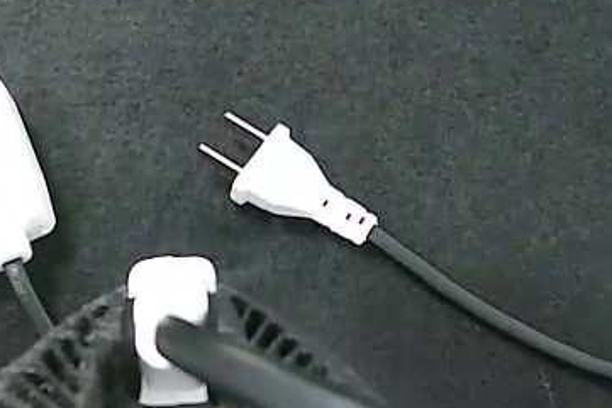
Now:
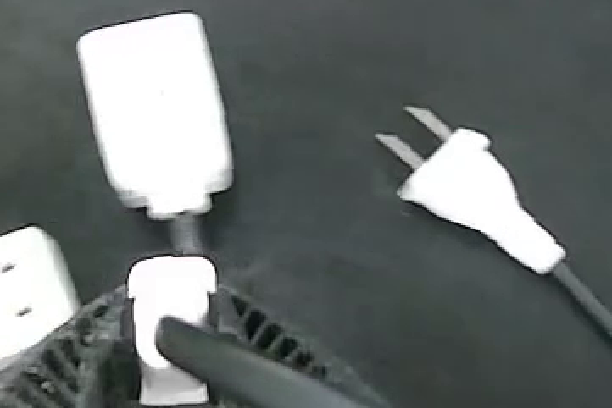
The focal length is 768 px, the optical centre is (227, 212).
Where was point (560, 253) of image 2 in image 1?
[373, 220]
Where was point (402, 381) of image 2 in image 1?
hidden
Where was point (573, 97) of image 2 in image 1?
[370, 73]
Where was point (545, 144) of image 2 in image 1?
[351, 123]
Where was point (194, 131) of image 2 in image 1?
[12, 179]
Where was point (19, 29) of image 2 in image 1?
out of view
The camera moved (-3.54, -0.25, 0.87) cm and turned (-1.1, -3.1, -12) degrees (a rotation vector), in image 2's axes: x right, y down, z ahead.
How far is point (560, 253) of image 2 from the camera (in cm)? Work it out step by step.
Same point in image 1: (373, 220)
Lens distortion: small
Corrected for the turn = (373, 220) rotated by (1.1, 3.1, 12) degrees = (413, 240)
Disparity in x = 413 − 560 = -147 px
Pixels from centre = 413 − 227 = 186 px
Depth = (focal length × move right − pixels from centre × move ahead) ÷ disparity = (768 × (-3.54) − 186 × 0.87) ÷ (-147) = (-2718.72 − 161.82) ÷ (-147) = -2880.54 ÷ (-147) = 19.6 cm
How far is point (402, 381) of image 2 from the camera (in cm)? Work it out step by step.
Same point in image 1: hidden, so can't triangulate
Estimated depth ≈ 19.8 cm
